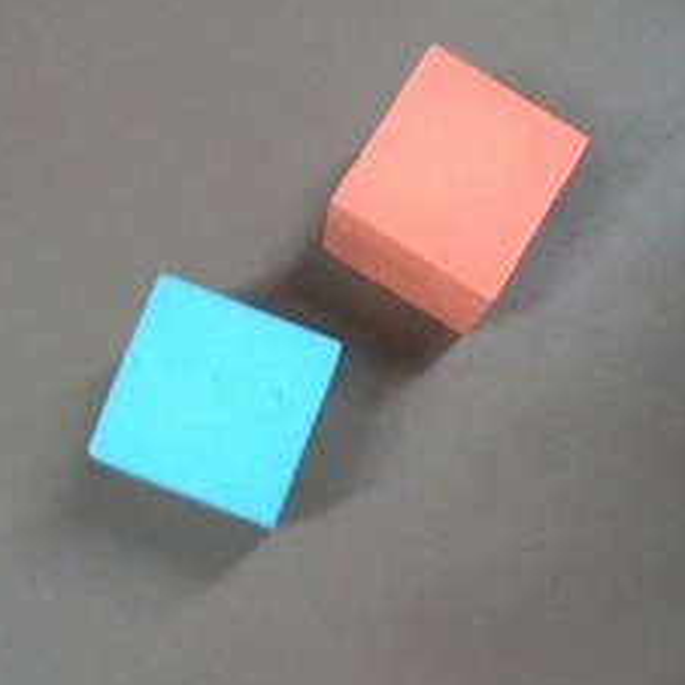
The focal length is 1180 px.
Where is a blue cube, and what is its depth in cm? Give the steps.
Position in the image: (219, 389)
Edges: (123, 364), (310, 436)
Apparent span = sqrt((310 - 123)^2 + (436 - 364)^2) = 200 px
Actual span ≈ 6.0 cm
Depth = focal length * actual span / apparent span = 1180 * 6.0 / 200 = 35.4 cm
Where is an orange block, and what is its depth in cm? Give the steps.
Position in the image: (462, 171)
Edges: (369, 141), (530, 237)
Apparent span = sqrt((530 - 369)^2 + (237 - 141)^2) = 187 px
Actual span ≈ 5.9 cm
Depth = focal length * actual span / apparent span = 1180 * 5.9 / 187 = 37.2 cm
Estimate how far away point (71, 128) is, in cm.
42.3
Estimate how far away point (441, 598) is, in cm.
41.1
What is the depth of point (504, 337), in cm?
42.4
